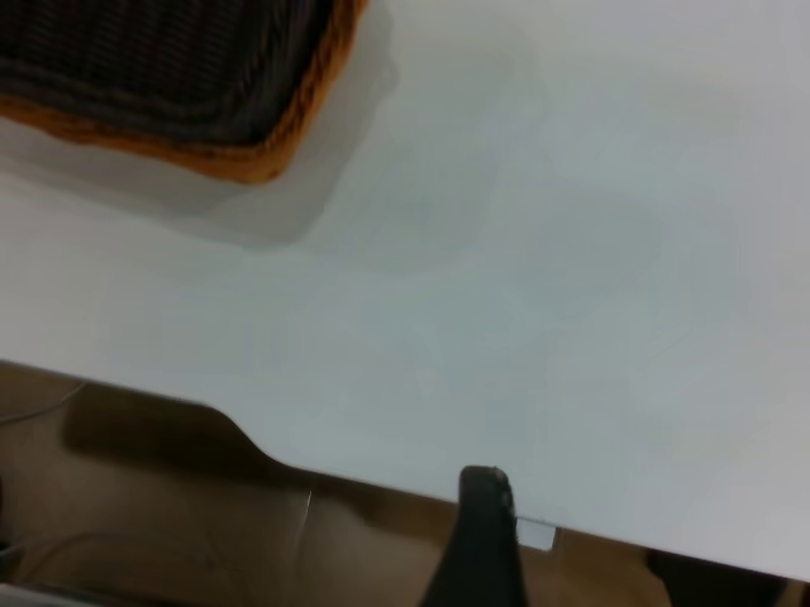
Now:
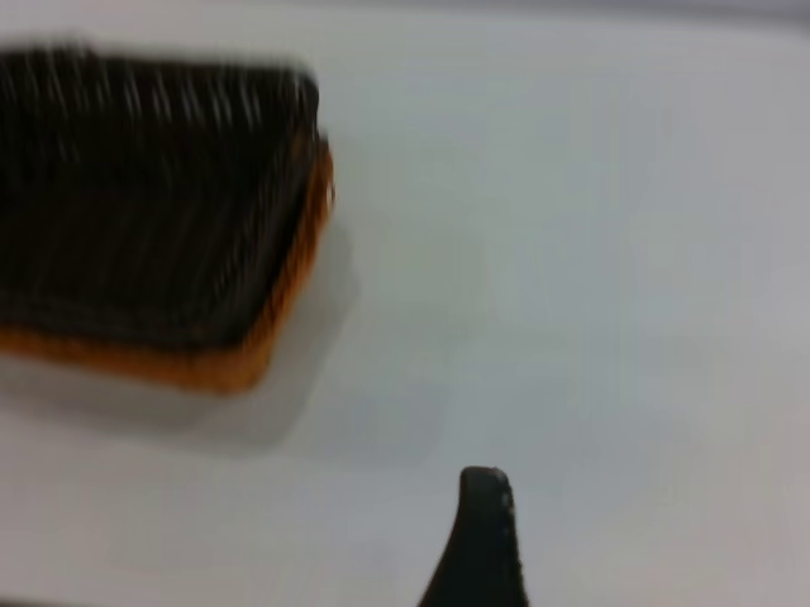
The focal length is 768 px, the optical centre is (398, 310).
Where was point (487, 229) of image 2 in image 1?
[547, 22]
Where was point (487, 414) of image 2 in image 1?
[518, 237]
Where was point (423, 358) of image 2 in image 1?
[457, 169]
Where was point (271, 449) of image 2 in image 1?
[291, 251]
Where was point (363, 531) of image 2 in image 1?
[379, 343]
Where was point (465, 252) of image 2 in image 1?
[518, 48]
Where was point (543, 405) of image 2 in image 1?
[577, 233]
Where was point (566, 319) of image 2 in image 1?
[618, 140]
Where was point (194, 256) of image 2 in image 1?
[214, 23]
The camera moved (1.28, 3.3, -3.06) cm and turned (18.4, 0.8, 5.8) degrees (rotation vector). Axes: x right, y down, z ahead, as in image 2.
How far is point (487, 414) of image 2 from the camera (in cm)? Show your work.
Match in image 1: (518, 237)
Lens distortion: small
Corrected for the turn = (518, 237) rotated by (-18.4, -0.8, -5.8) degrees = (514, 475)
Disparity in y = 475 - 414 = 61 px
Pixels from centre = 475 - 310 = 165 px
Depth = (focal length * move down - pixels from centre * move ahead) / disparity = (768 * 3.3 - 165 * (-3.06)) / 61 = (2534.4 - (-504.9)) / 61 = 3039.3 / 61 = 49.8 cm
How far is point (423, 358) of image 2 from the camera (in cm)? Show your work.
Match in image 1: (457, 169)
Lens distortion: small
Corrected for the turn = (457, 169) rotated by (-18.4, -0.8, -5.8) degrees = (444, 413)
Disparity in y = 413 - 358 = 55 px
Pixels from centre = 413 - 310 = 103 px
Depth = (focal length * move down - pixels from centre * move ahead) / disparity = (768 * 3.3 - 103 * (-3.06)) / 55 = (2534.4 - (-315.18)) / 55 = 2849.58 / 55 = 51.8 cm
